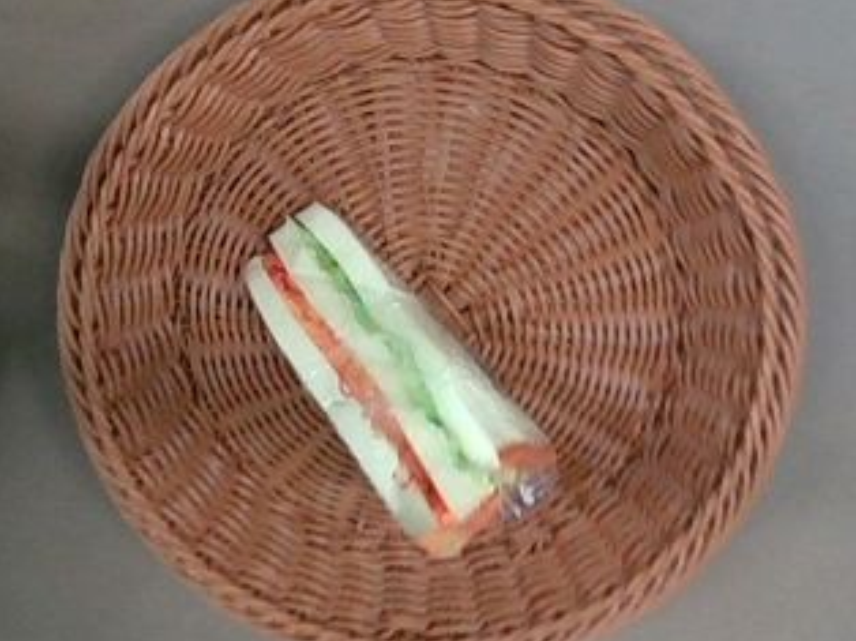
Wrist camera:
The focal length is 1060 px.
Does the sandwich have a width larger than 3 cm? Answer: yes
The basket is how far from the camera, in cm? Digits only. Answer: 39.7
